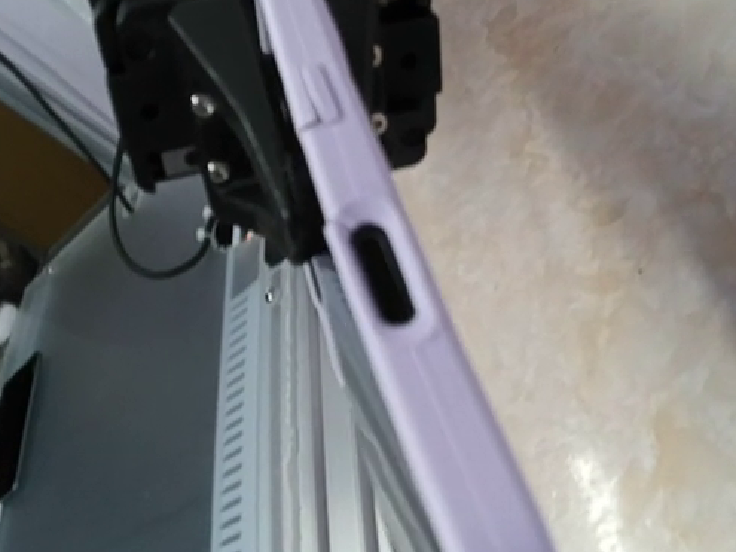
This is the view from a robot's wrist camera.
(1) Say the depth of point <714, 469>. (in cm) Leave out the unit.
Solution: 24.6
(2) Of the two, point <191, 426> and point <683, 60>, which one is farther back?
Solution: point <191, 426>
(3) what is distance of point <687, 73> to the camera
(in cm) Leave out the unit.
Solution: 34.6
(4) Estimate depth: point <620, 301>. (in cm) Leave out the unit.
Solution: 31.0
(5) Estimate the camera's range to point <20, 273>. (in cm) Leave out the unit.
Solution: 90.3
